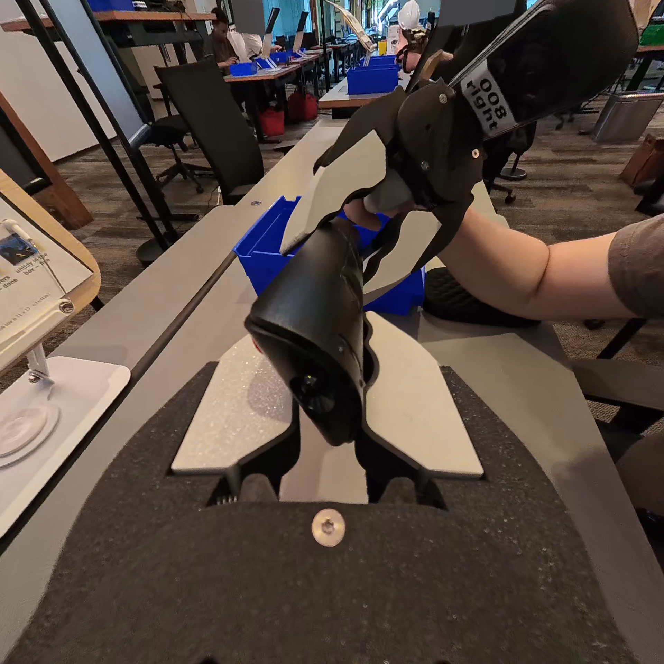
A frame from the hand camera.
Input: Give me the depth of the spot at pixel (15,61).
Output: Roughly 324.2 cm from the viewpoint.
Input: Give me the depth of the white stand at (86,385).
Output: Roughly 38.9 cm from the viewpoint.
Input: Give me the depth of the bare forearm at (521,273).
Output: Roughly 33.9 cm from the viewpoint.
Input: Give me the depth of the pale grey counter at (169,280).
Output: Roughly 55.9 cm from the viewpoint.
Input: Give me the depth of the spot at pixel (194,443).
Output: Roughly 6.7 cm from the viewpoint.
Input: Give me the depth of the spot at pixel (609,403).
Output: Roughly 45.2 cm from the viewpoint.
